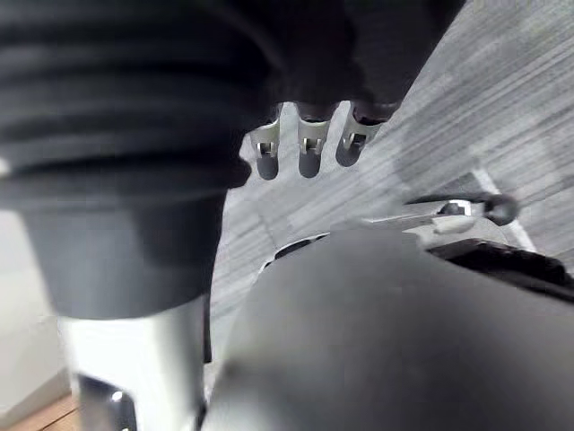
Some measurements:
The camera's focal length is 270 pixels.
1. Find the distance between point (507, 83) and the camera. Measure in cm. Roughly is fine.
44 centimeters
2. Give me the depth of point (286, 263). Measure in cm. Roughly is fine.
9 centimeters
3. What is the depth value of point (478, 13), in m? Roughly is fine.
0.44 meters
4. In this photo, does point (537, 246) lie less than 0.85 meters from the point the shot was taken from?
yes
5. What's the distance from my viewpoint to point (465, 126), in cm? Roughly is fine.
47 centimeters
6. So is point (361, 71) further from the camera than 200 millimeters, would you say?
no
